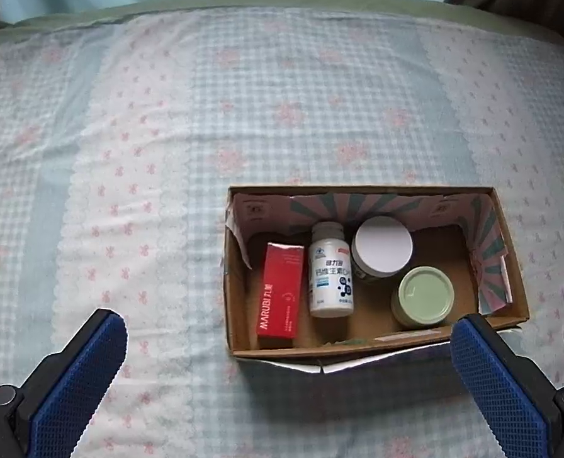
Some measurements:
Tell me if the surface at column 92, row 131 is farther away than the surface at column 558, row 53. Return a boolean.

false

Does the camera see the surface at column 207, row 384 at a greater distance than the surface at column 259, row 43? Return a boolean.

false

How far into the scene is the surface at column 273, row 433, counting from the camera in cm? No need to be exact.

As far as I can tell, the surface at column 273, row 433 is 38 centimetres from the camera.

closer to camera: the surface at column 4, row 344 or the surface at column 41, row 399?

Checking the surface at column 4, row 344 against the surface at column 41, row 399, the one with less depth is the surface at column 41, row 399.

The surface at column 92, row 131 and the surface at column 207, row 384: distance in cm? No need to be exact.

Taking depth into account, the surface at column 92, row 131 and the surface at column 207, row 384 are 40 centimetres apart.

